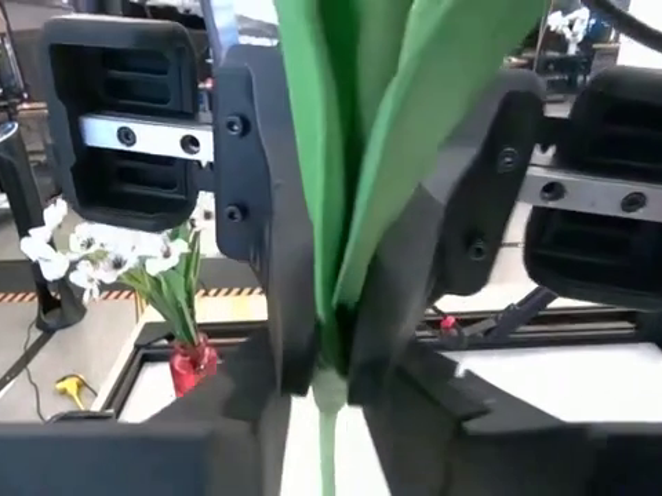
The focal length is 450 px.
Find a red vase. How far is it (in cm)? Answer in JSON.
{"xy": [195, 358], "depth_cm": 45.6}
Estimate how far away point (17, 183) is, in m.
1.99
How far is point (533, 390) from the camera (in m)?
0.55
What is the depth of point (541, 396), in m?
0.54
